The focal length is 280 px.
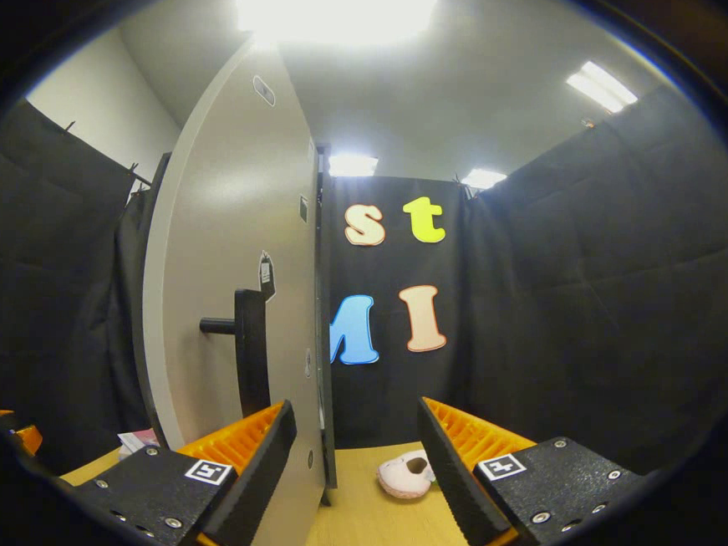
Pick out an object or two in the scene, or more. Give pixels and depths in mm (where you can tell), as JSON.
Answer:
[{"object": "handle", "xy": [250, 348]}, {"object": "door", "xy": [225, 293], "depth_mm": 165}]

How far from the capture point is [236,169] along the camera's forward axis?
0.182 m

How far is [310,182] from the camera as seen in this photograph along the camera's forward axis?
0.426 metres

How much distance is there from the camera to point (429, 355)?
93.4 centimetres

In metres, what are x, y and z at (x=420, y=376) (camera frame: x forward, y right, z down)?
(0.904, 0.216, 0.434)

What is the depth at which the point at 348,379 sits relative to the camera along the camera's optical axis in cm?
87.2

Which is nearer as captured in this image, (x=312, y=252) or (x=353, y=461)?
(x=312, y=252)

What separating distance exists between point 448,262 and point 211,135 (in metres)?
1.062

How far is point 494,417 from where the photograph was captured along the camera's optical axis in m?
0.733

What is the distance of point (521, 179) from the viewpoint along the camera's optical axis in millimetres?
919

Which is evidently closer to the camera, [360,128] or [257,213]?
[257,213]

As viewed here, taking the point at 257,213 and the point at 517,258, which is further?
the point at 517,258

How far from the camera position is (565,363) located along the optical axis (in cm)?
59.9

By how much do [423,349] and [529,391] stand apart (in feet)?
1.452

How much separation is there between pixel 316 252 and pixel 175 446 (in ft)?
1.297

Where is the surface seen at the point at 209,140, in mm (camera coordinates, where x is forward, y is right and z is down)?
(139, -105, -106)

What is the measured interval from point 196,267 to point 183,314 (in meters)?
0.033

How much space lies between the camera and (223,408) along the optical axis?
0.134 m
